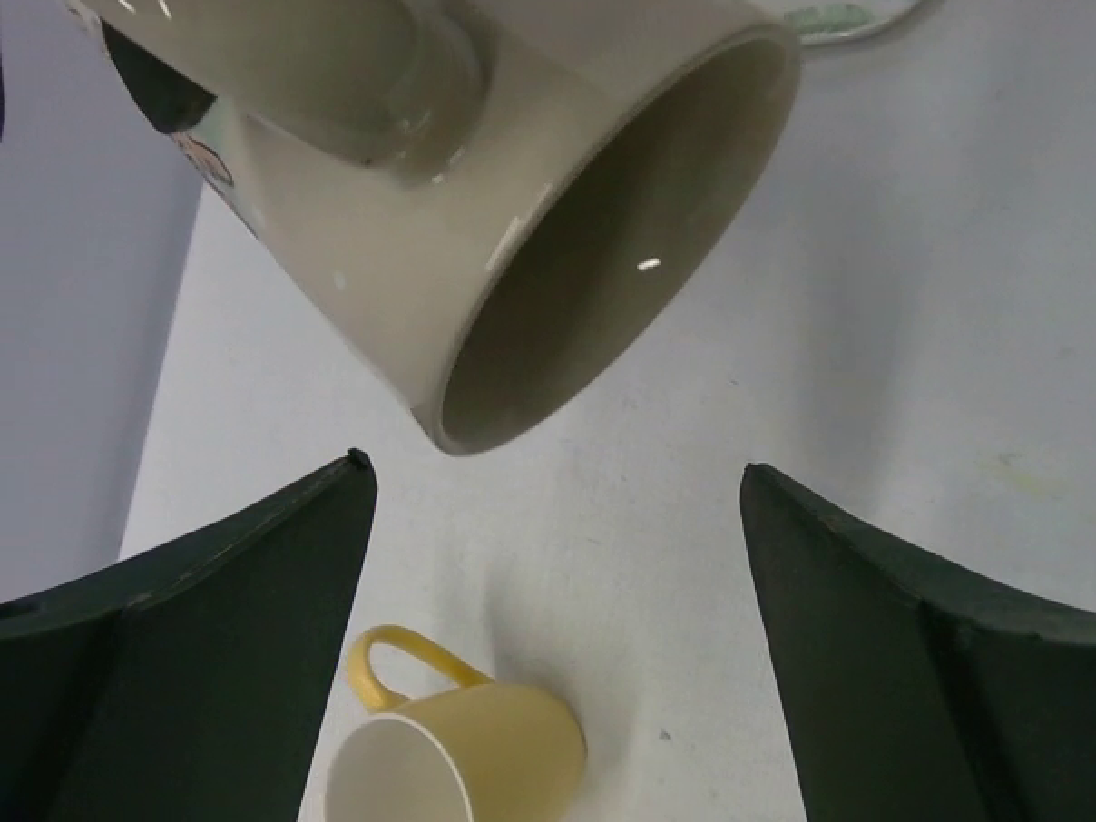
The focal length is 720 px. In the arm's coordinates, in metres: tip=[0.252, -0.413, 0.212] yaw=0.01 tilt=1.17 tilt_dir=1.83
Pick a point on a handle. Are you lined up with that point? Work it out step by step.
Handle: pixel (372, 694)
Going straight down, the gripper lands at: (792, 516)
Offset right in the image ≈ -0.153 m
Offset up in the image ≈ -0.074 m
Image right, in the arm's axes = (cos(yaw), sin(yaw)) = (cos(0.01), sin(0.01)) = (1.000, 0.010)
Image up, in the arm's axes = (-sin(yaw), cos(yaw)) = (-0.010, 1.000)
Move = offset right × image right + offset up × image up = -0.153 × (1.000, 0.010) + (-0.074) × (-0.010, 1.000) = (-0.152, -0.076) m
Goal = tip + move = (0.252, -0.413) + (-0.152, -0.076) = (0.100, -0.489) m
Length of the move = √((-0.152)² + (-0.076)²) = 0.170 m
Lined up (within 0.02 m)? 0.170 ≥ 0.02, so no
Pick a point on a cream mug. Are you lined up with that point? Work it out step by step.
Cream mug: pixel (490, 151)
Going straight down, the gripper lands at: (792, 516)
Offset right in the image ≈ 0.018 m (as if seen from straight overhead; perspective puts the point's pixel left of the landing spot)
Offset up in the image ≈ 0.045 m
Image right, in the arm's axes = (cos(yaw), sin(yaw)) = (cos(0.01), sin(0.01)) = (1.000, 0.010)
Image up, in the arm's axes = (-sin(yaw), cos(yaw)) = (-0.010, 1.000)
Move = offset right × image right + offset up × image up = 0.018 × (1.000, 0.010) + 0.045 × (-0.010, 1.000) = (0.018, 0.045) m
Goal = tip + move = (0.252, -0.413) + (0.018, 0.045) = (0.270, -0.368) m
Length of the move = √(0.018² + 0.045²) = 0.048 m
Lined up (within 0.02 m)? 0.048 ≥ 0.02, so no
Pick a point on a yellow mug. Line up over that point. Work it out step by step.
Yellow mug: pixel (485, 750)
Going straight down, the gripper lands at: (792, 516)
Offset right in the image ≈ -0.103 m
Offset up in the image ≈ -0.091 m
Image right, in the arm's axes = (cos(yaw), sin(yaw)) = (cos(0.01), sin(0.01)) = (1.000, 0.010)
Image up, in the arm's axes = (-sin(yaw), cos(yaw)) = (-0.010, 1.000)
Move = offset right × image right + offset up × image up = -0.103 × (1.000, 0.010) + (-0.091) × (-0.010, 1.000) = (-0.102, -0.092) m
Goal = tip + move = (0.252, -0.413) + (-0.102, -0.092) = (0.150, -0.505) m
Length of the move = √((-0.102)² + (-0.092)²) = 0.137 m
Lined up to begin with (within 0.02 m)? 0.137 ≥ 0.02, so no
